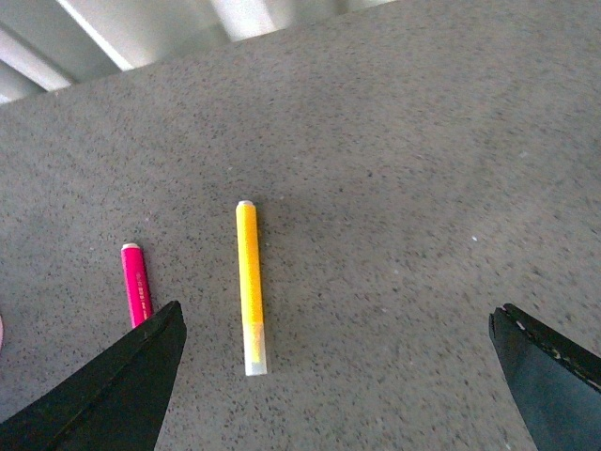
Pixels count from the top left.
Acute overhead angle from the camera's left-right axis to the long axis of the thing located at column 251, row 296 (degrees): 84 deg
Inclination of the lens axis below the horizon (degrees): 65 deg
